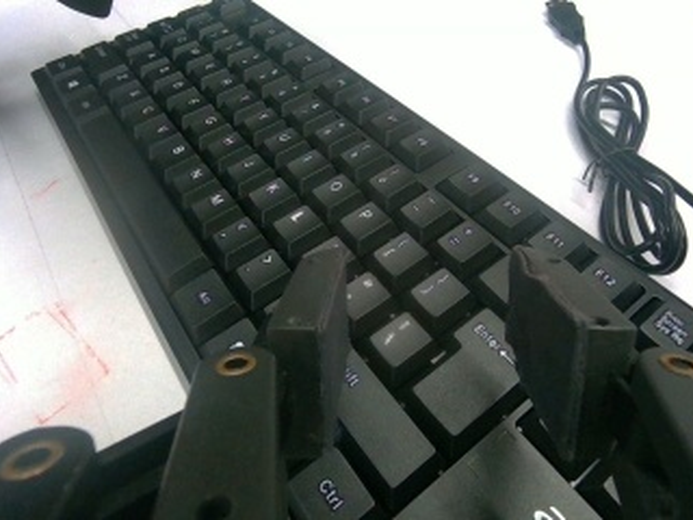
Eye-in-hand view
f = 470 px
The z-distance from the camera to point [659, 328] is 4.8 inches.
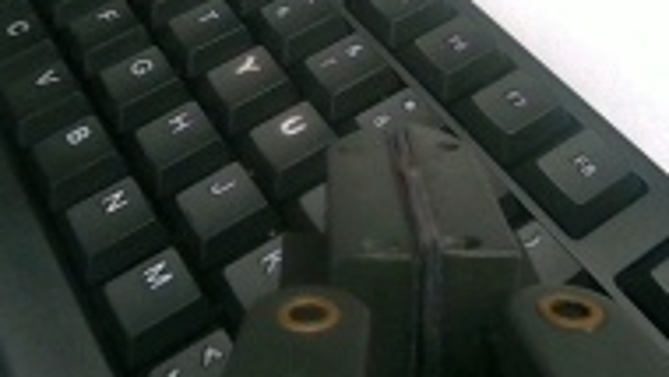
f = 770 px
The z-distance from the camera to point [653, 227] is 5.5 inches.
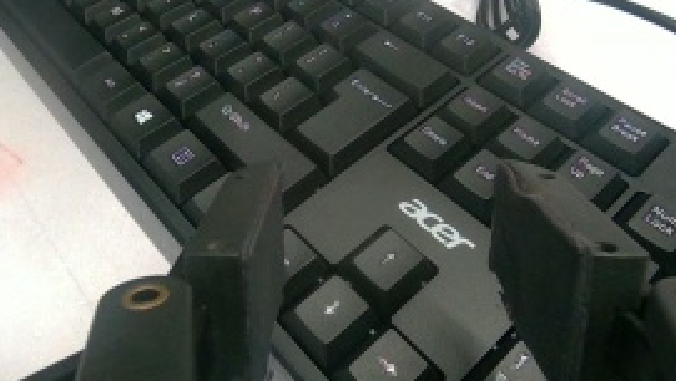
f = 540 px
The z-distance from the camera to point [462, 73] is 7.0 inches.
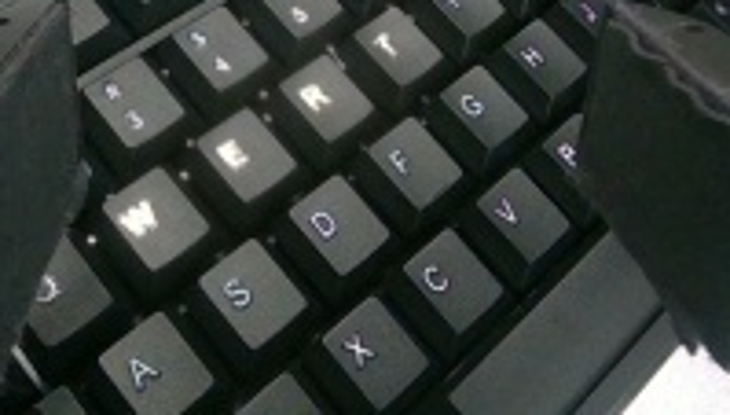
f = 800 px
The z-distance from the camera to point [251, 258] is 5.0 inches.
